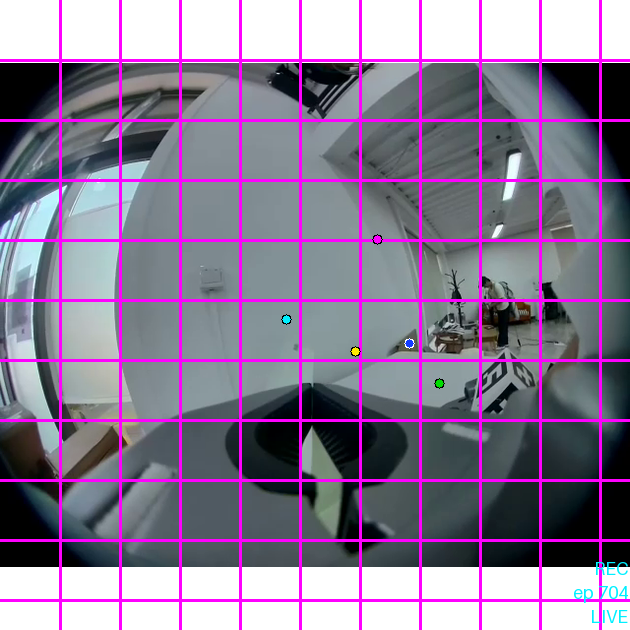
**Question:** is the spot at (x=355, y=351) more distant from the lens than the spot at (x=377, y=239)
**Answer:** No.

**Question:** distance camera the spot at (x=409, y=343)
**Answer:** 116.1 cm.

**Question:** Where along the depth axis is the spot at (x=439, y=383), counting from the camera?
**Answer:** 38.3 cm.

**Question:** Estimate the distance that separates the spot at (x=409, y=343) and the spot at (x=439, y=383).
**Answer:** 88.7 cm.

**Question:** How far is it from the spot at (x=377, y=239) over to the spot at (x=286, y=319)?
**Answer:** 108.3 cm.

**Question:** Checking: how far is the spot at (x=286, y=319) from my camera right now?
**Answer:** 62.7 cm.

